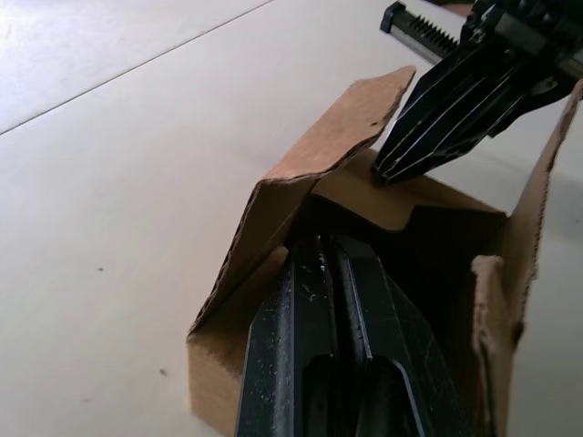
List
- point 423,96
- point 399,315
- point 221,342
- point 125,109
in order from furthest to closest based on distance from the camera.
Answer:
point 125,109 → point 423,96 → point 221,342 → point 399,315

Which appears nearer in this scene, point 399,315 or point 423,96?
point 399,315

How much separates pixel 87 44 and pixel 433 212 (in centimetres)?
27.3

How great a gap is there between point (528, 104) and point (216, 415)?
0.514 ft

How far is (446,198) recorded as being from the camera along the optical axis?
0.433 ft

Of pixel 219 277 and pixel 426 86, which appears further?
pixel 426 86

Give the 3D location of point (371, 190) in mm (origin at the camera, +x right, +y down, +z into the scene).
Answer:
(28, -9, 125)

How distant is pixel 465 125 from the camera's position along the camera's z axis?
128mm

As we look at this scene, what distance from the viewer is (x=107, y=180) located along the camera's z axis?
0.18 m

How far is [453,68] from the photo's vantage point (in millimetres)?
133

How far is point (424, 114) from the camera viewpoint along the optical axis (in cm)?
12.9

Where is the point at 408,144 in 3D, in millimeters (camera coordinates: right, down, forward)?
(42, -26, 127)

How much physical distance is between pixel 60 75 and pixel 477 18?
0.802ft

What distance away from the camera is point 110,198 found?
0.583ft

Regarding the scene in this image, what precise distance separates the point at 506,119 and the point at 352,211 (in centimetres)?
7.3

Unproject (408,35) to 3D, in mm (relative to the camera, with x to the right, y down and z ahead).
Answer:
(59, -92, 179)

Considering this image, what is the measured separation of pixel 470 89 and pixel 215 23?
269 mm

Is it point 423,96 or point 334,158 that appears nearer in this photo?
point 334,158

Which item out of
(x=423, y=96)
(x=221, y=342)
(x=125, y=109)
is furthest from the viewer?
(x=125, y=109)

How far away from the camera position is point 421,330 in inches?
2.42

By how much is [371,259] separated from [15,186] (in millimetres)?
179

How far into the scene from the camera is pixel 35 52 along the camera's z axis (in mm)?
243

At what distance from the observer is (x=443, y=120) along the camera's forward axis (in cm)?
12.7
